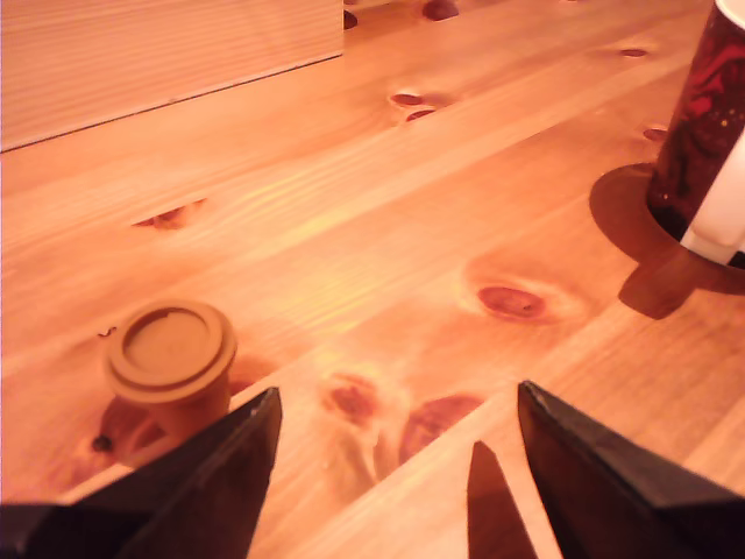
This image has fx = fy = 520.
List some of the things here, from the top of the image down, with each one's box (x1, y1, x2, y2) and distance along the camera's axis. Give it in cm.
dark red mug: [647, 0, 745, 269], 19.0 cm
wooden box: [2, 0, 343, 150], 22.4 cm
small brown cup: [105, 300, 236, 440], 12.4 cm

